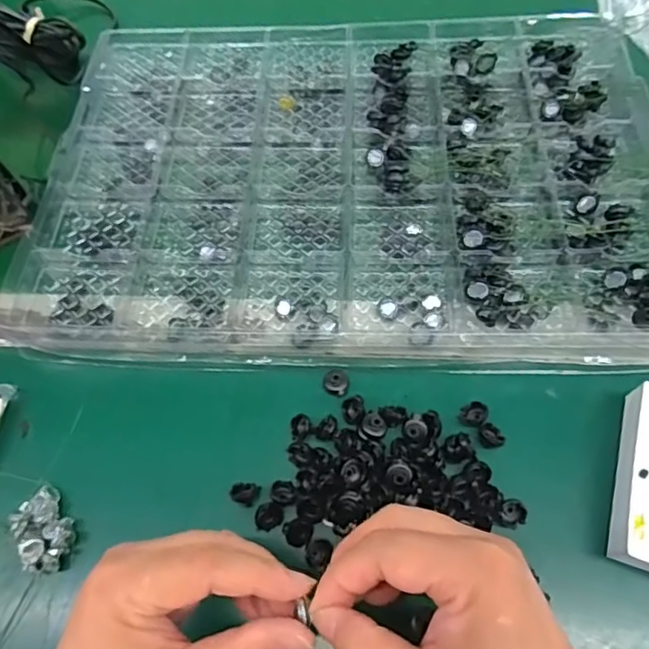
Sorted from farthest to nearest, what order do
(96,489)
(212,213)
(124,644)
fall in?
1. (212,213)
2. (96,489)
3. (124,644)

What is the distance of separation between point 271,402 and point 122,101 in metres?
0.305

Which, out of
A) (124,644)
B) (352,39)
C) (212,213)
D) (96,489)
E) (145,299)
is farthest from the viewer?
(352,39)

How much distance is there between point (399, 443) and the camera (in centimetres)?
32.4

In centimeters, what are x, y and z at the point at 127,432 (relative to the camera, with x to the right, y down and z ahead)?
(-12.4, 6.8, 34.1)

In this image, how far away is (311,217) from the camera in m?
0.395

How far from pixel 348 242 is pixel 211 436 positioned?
15.9cm

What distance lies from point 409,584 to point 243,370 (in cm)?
19.5

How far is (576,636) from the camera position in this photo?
0.280 m

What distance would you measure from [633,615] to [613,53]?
411 millimetres

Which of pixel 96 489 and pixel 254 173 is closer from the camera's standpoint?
pixel 96 489

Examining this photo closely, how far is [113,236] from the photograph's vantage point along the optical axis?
1.280 ft

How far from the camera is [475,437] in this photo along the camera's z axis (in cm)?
32.3

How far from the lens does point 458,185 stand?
39.1 centimetres

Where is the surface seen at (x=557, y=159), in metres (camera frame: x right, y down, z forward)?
(0.173, -0.123, 0.406)

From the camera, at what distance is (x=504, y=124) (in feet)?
1.397

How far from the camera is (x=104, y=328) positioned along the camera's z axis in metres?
0.355

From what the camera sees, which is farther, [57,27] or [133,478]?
[57,27]

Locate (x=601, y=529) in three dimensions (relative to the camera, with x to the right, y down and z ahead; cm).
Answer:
(15.5, 11.4, 30.2)

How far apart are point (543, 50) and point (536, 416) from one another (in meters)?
0.313

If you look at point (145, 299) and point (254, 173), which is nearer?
point (145, 299)

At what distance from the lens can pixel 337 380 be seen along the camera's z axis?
0.343 metres

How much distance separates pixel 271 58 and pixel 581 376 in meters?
0.362
